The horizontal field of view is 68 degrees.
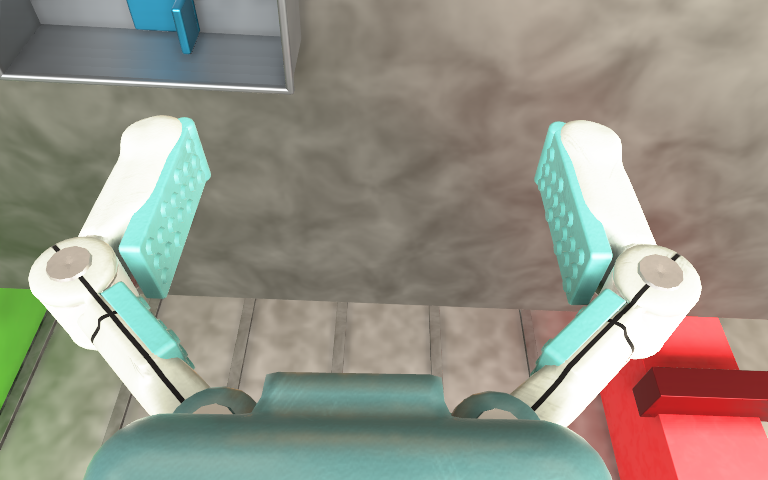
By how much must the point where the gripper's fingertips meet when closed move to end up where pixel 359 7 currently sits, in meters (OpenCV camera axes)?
(-0.014, -0.135, 0.258)

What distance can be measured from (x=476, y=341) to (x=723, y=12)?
46.66 inches

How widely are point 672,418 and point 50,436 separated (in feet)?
4.355

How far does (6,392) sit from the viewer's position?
1.311 metres

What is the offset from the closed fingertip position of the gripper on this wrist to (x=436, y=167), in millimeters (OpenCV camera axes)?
(48, -43, 369)

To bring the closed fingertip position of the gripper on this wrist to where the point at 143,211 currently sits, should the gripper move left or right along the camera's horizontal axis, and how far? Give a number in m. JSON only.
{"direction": "left", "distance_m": 0.038}

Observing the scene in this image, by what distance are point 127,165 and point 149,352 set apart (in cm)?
4.0

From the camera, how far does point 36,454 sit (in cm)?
125.4

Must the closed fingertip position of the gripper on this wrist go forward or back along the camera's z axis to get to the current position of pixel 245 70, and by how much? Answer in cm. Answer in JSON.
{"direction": "forward", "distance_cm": 24.6}

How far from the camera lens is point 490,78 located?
1.370 feet

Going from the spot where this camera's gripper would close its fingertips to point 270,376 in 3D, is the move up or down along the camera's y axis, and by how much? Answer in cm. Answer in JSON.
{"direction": "down", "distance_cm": 3.6}

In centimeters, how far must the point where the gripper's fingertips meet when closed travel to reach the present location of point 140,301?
5.6

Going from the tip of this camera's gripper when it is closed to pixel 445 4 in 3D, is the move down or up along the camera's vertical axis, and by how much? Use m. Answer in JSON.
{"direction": "up", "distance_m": 0.135}

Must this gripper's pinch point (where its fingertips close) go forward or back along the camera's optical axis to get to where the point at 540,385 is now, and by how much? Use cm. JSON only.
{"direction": "back", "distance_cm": 3.8}

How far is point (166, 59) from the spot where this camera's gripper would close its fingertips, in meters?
0.301

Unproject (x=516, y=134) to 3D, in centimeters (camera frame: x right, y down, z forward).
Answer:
(10.7, -8.5, 45.8)

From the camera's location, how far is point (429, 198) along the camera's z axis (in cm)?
51.8

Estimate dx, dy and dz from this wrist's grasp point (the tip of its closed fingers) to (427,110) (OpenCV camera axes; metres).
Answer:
(0.036, -0.081, 0.323)

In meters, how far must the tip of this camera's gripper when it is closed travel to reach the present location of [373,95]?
0.325

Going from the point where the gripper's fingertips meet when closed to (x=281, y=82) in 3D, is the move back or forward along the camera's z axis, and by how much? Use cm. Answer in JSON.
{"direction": "forward", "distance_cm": 24.0}
